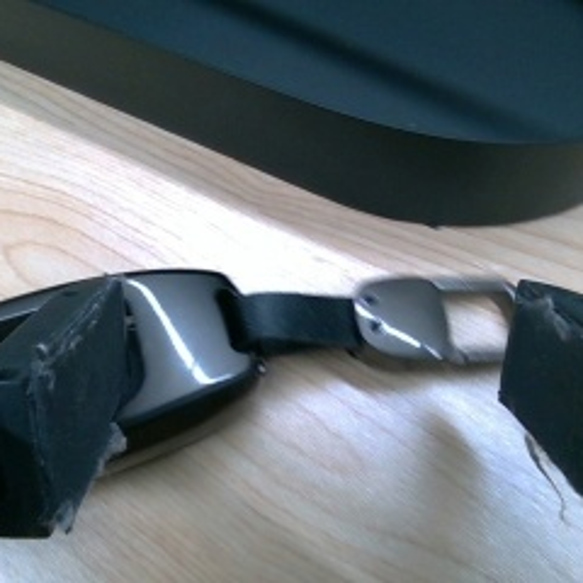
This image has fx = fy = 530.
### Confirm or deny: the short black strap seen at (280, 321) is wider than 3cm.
no

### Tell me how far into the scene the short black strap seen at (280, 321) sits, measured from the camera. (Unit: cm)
about 11.4cm

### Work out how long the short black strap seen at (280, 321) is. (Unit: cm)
about 2.8cm

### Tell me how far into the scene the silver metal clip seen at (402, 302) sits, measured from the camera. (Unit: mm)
about 119mm

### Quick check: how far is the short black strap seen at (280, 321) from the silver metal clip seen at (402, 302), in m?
about 0.028m

